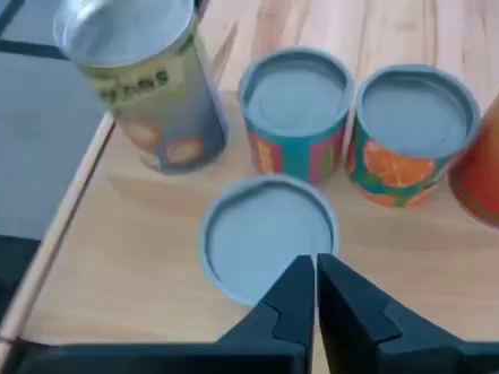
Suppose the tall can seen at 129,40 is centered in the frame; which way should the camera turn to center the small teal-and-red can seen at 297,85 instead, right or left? Right.
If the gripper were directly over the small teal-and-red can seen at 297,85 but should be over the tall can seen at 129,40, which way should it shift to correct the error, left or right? Left.
